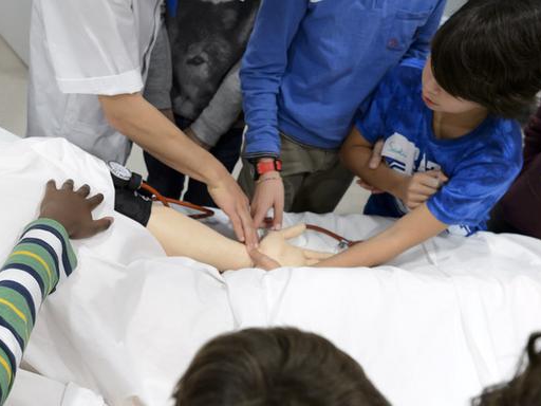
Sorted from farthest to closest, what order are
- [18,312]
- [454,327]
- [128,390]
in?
[454,327]
[128,390]
[18,312]

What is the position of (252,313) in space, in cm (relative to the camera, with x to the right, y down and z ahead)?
(-4, 21, 113)

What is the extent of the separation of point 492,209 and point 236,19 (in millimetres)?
880

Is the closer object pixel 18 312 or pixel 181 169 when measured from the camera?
pixel 18 312

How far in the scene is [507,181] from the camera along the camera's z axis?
126 centimetres

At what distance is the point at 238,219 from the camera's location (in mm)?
1446

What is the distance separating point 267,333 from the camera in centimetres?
56

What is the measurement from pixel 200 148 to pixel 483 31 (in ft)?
2.09

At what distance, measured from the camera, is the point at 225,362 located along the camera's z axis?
0.52 m

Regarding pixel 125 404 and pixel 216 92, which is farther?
pixel 216 92

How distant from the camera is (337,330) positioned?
1.16m

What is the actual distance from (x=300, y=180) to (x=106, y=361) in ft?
2.76

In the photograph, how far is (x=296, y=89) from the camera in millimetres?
1439

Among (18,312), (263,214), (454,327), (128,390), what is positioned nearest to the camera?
(18,312)

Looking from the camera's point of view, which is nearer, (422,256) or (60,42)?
(60,42)

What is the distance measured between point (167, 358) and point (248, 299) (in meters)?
0.19

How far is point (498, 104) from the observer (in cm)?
110

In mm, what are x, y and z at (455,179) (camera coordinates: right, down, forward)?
(379, -49, 1288)

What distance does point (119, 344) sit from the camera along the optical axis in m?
1.04

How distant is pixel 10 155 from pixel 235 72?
59 cm

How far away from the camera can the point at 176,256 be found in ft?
4.45

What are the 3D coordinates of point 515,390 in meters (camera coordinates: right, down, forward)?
(0.20, 0.15, 0.51)

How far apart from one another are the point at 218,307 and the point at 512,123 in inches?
26.8
